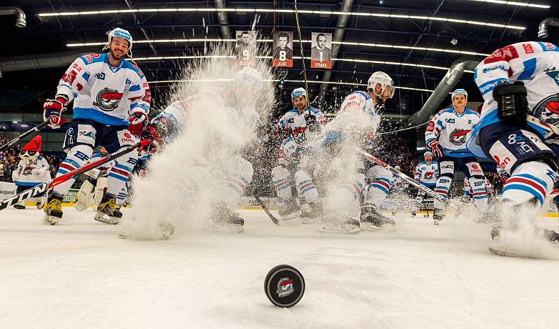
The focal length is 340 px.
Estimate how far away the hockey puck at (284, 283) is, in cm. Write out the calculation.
Edges: (284, 264), (284, 307)
Physical size ~ 10.2 cm
Size in pixels = 307 - 264 = 43 px
Depth = focal length * physical size / size in pixels = 340 * 10.2 / 43 = 80.7 cm
